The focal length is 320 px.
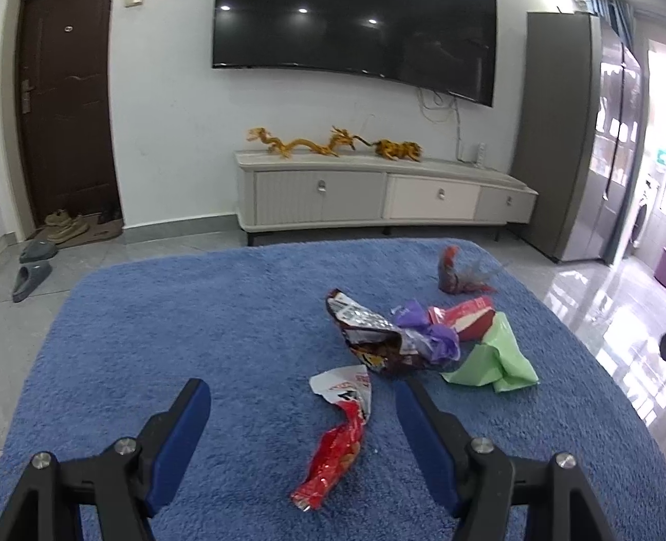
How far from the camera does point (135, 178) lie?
1.247 metres

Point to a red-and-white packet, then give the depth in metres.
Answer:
(463, 313), 0.262 metres

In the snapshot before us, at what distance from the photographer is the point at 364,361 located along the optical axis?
23.7cm

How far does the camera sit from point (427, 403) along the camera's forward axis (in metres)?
0.088

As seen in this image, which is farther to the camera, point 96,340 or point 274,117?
point 274,117

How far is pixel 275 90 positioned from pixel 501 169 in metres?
1.570

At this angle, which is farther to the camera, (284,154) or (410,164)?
(410,164)

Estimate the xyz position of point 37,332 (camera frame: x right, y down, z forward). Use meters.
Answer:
(-1.081, 0.201, 0.763)

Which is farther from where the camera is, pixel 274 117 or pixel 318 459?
pixel 274 117

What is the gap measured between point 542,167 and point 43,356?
234.2cm

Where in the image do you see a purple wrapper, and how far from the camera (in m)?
(444, 344), 0.228 m

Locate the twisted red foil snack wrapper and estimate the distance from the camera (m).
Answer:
(334, 455), 0.154 m

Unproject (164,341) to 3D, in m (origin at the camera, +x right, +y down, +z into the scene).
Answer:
(-0.141, 0.058, 0.233)

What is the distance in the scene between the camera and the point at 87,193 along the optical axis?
5.387 ft

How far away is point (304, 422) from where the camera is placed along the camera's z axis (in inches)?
7.37

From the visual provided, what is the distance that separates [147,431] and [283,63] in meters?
1.454

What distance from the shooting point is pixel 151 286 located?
0.295 m

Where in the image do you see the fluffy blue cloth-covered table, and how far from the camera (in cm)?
(206, 322), 26.0 cm

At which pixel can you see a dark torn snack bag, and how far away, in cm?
[370, 337], 22.3 cm

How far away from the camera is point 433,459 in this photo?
0.236 ft

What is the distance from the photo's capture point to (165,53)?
0.999 m
